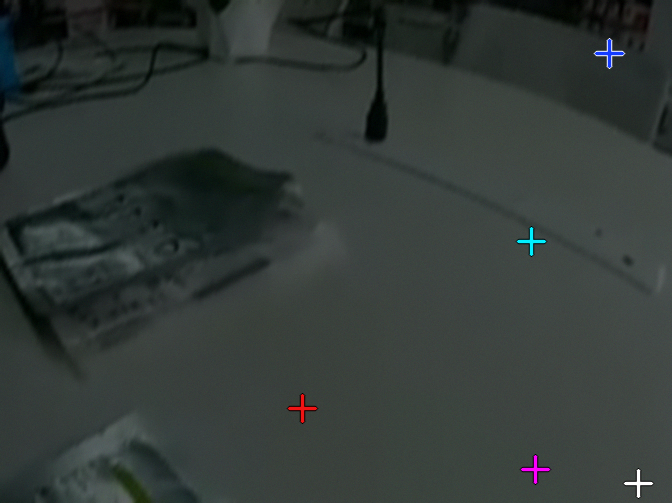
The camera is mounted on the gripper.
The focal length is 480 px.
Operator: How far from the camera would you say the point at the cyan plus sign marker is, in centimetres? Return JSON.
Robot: {"answer_cm": 30.2}
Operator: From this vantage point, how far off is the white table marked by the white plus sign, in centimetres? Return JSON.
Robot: {"answer_cm": 14.9}
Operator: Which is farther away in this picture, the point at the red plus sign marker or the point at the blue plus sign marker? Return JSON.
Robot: {"answer": "point at the blue plus sign marker"}
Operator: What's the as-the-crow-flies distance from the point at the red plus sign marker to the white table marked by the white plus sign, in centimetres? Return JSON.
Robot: {"answer_cm": 13.9}
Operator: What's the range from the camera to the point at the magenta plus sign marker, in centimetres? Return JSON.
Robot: {"answer_cm": 15.2}
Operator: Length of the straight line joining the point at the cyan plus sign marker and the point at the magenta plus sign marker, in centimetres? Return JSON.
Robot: {"answer_cm": 18.1}
